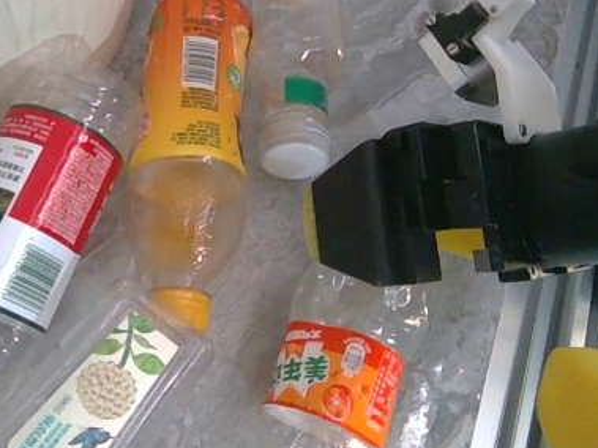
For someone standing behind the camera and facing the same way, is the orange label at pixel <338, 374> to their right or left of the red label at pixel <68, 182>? right
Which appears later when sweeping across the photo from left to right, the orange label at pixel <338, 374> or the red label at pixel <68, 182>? the orange label
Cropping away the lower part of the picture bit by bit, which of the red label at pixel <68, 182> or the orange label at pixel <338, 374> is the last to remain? the red label
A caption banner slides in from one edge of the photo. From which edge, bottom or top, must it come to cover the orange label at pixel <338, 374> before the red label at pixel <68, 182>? bottom
